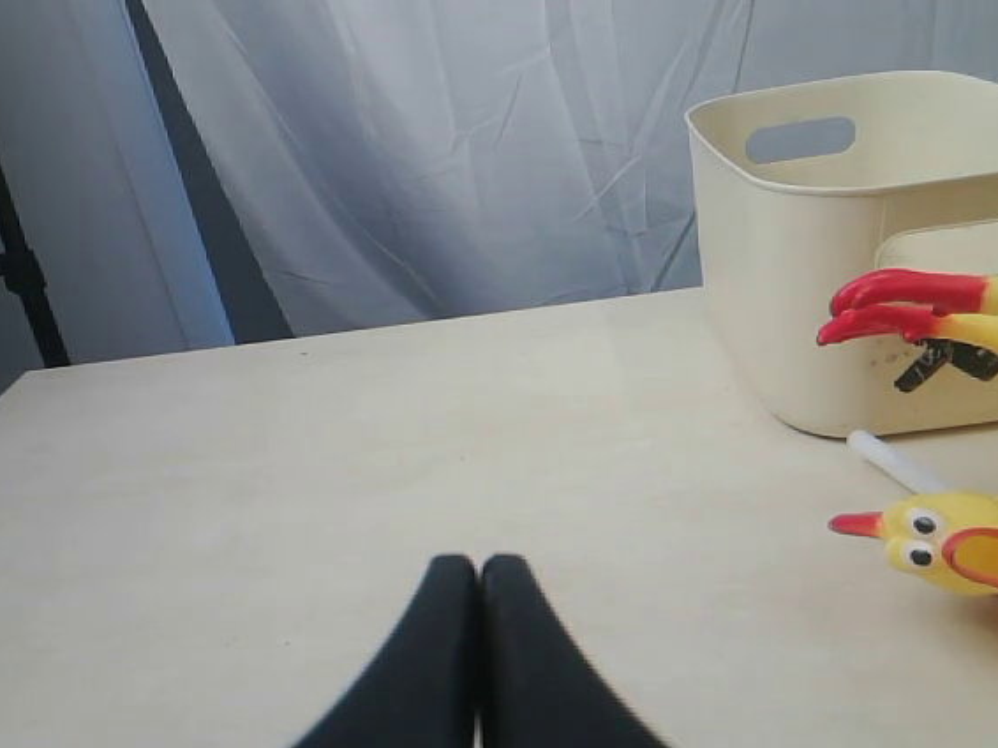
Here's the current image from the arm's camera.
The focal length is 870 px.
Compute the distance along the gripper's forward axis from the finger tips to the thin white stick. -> approx. 0.313 meters
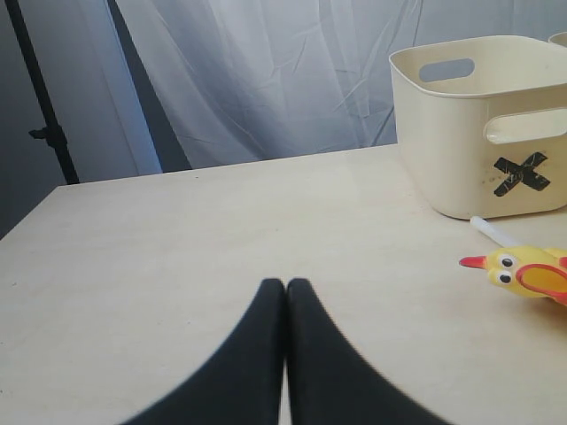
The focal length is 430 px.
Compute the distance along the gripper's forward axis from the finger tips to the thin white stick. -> approx. 0.313 meters
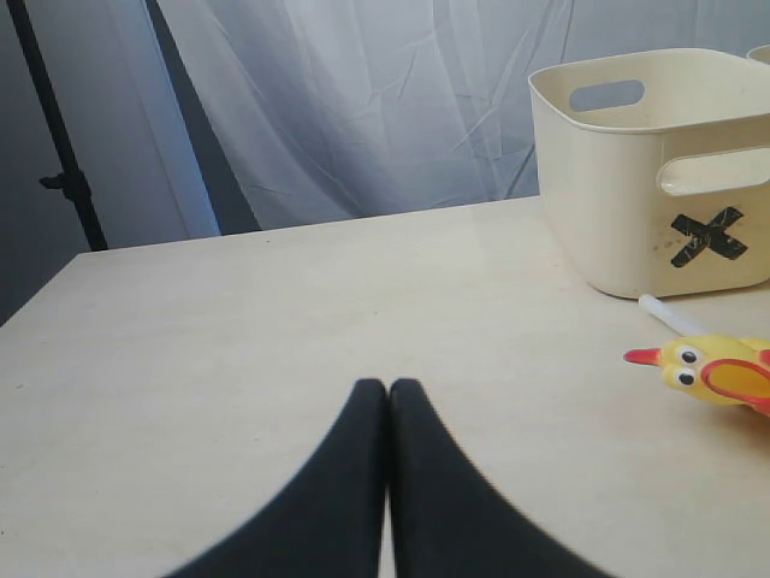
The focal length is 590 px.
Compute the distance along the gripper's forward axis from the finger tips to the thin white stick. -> approx. 0.313 meters
